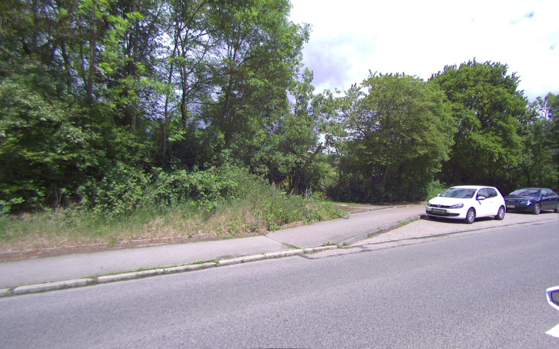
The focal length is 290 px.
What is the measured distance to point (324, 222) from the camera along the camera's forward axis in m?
9.76

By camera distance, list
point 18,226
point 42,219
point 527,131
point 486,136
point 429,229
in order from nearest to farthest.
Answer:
point 18,226
point 42,219
point 429,229
point 486,136
point 527,131

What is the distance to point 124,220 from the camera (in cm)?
742

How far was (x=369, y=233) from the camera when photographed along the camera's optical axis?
8684 mm

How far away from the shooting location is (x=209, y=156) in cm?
1047

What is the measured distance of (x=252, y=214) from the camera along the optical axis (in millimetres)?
8934

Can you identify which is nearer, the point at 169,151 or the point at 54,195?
the point at 54,195

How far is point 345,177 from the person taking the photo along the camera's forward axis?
2638cm

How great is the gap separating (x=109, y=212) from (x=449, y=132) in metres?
26.9

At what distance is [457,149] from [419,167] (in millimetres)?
4296

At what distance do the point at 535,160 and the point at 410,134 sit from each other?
3099cm

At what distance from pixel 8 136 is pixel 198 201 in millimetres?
4436

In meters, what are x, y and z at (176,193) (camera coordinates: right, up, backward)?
(-3.26, -0.50, -8.89)

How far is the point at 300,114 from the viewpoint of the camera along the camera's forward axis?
1990 centimetres

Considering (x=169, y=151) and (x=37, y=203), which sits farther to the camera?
(x=169, y=151)

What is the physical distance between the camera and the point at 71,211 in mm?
7435

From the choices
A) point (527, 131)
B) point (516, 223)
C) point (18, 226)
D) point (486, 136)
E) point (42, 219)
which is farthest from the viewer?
point (527, 131)

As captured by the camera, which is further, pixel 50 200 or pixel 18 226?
pixel 50 200

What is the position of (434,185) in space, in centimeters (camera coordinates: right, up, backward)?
(1687, -91, -3158)

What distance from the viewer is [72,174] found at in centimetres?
797

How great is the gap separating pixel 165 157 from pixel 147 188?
1.57 metres

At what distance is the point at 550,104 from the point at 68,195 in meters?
48.1

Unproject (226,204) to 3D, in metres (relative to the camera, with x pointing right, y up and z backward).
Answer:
(-1.73, -0.83, -9.02)
